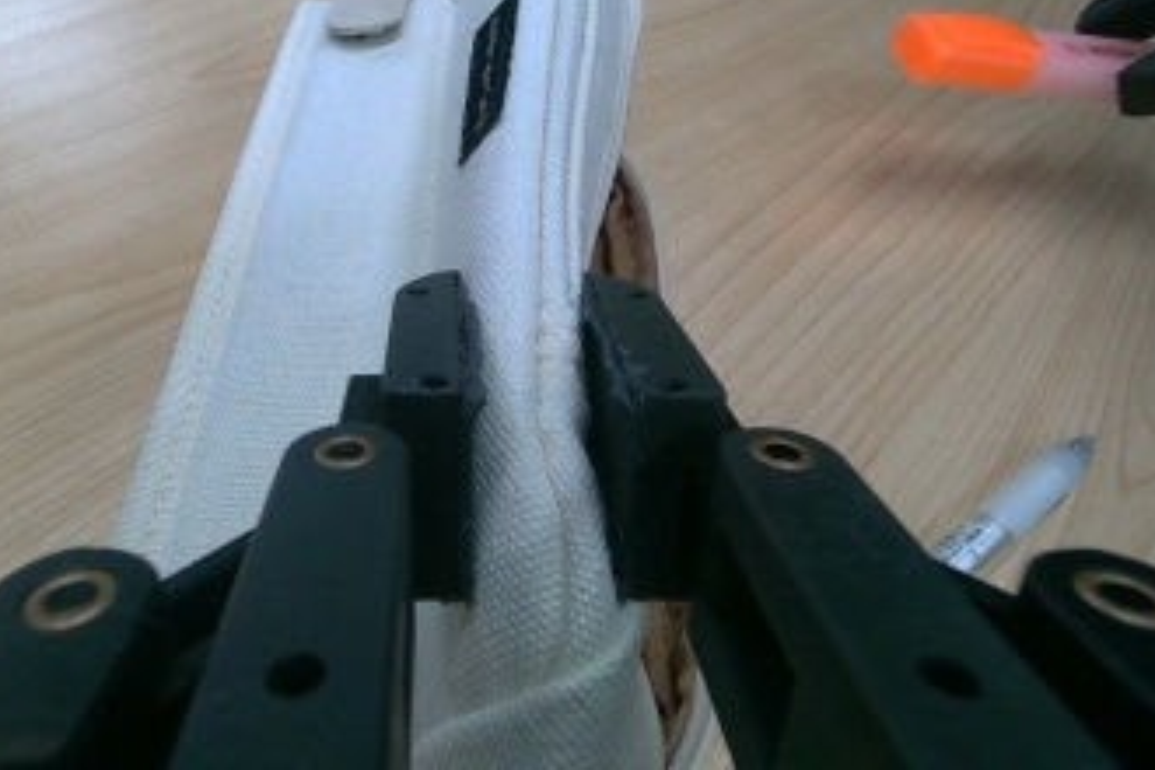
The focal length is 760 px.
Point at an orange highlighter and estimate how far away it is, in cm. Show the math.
Location: (964, 50)
Edges: (894, 42), (1123, 69)
Size in the image = sqrt((1123 - 894)^2 + (69 - 42)^2) = 231 px
Physical size ≈ 7.8 cm
Depth = focal length * physical size / size in the image = 760 * 7.8 / 231 = 25.7 cm
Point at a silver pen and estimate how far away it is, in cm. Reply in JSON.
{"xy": [1041, 484], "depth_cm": 20.9}
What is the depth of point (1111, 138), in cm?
31.4
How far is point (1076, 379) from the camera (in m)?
0.238
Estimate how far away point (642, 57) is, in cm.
29.5
